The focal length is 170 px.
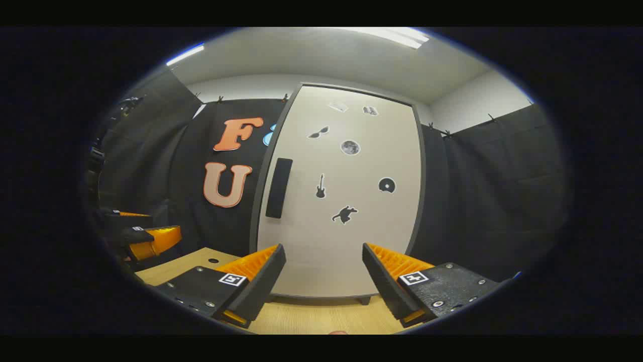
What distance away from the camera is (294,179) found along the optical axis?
0.35 metres

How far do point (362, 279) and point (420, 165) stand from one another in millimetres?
355

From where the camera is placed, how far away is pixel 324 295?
1.148 ft

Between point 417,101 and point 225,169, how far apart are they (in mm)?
2440

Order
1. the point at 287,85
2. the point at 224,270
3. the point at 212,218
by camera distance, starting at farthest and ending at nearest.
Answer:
the point at 287,85, the point at 212,218, the point at 224,270

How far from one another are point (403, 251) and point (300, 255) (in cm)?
24.7

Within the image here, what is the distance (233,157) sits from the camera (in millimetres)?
852

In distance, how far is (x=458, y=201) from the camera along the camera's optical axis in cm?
83.1

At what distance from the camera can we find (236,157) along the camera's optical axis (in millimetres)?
855

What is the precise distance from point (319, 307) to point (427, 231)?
33.78 inches

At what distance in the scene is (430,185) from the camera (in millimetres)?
919

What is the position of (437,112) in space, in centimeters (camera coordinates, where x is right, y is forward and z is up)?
(155.3, 143.5, 123.3)

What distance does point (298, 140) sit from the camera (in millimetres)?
361

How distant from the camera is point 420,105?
159.8 cm

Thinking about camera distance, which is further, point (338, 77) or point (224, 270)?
point (338, 77)

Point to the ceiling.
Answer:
[321, 60]

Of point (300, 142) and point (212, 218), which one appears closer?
point (300, 142)

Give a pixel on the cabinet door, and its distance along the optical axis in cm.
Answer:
(341, 201), 34.6 cm

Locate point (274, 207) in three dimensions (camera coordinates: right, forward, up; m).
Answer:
(-0.085, 0.317, -0.023)
